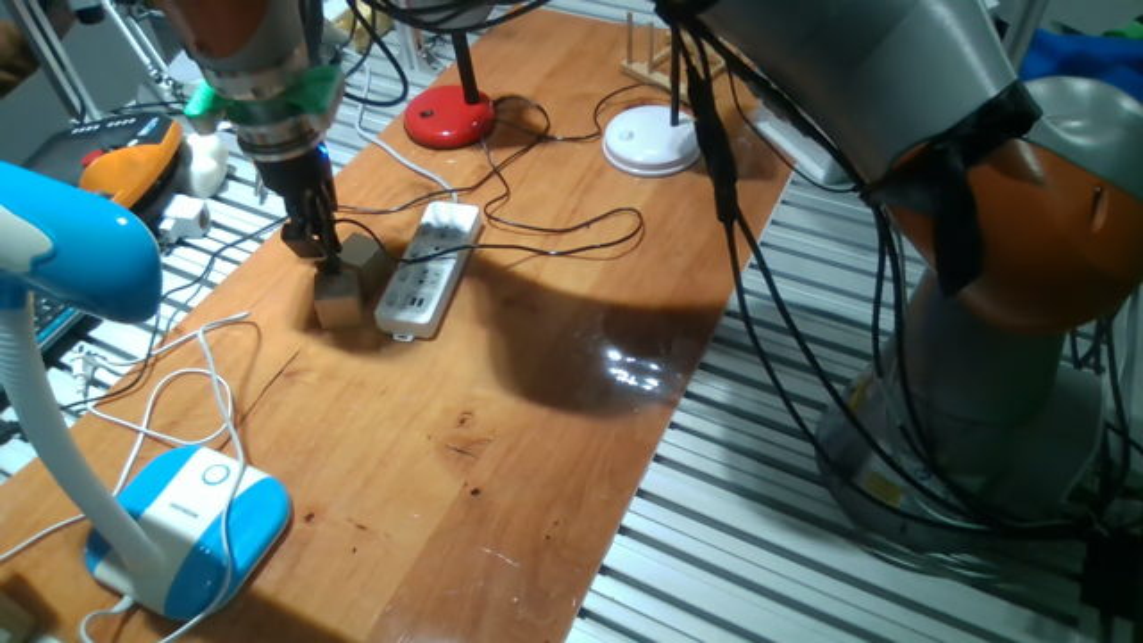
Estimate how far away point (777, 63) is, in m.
0.544
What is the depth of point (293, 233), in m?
0.870
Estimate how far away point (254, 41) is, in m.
0.728
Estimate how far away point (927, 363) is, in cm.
67.7
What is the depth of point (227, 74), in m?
0.749
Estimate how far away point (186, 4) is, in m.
0.688
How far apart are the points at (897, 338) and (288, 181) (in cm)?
61.4
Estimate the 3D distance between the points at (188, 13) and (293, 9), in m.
0.090
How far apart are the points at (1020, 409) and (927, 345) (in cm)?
8.5
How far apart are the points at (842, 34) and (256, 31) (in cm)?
49.9
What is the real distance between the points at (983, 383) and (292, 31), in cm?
67.2
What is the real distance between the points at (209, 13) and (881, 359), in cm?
64.6
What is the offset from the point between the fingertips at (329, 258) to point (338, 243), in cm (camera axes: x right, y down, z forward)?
0.9, -1.8, 0.7
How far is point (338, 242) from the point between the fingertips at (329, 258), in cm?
2.2
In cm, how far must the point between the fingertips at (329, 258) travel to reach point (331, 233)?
3.0
